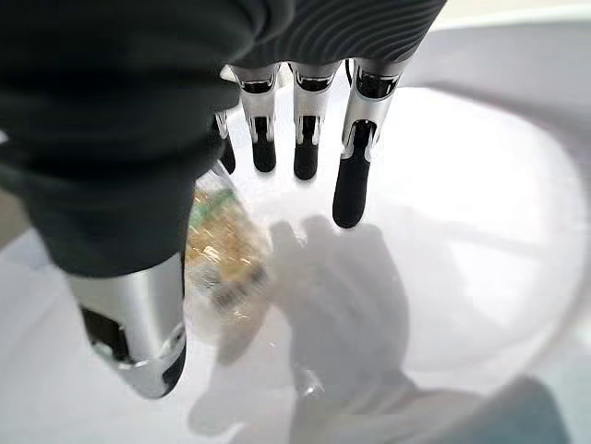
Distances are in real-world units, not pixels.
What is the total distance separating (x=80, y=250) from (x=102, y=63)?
0.104 feet

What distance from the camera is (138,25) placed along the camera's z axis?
0.038 metres

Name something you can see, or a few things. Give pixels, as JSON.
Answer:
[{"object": "bottle", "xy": [222, 250]}]

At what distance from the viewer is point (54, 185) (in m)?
0.043

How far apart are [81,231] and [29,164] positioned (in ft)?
0.041

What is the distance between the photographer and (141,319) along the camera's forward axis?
0.061 meters

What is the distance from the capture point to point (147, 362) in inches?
2.64

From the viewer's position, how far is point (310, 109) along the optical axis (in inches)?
5.04

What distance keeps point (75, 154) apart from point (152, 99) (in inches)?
0.56

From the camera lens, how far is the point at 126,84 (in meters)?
0.040

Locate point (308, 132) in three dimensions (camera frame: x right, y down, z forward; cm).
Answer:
(0.8, -4.5, 13.8)

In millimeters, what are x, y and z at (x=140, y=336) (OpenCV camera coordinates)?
(-33, 24, 63)

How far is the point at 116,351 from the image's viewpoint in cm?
6.3

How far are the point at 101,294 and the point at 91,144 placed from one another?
0.100 ft

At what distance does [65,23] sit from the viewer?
35 millimetres
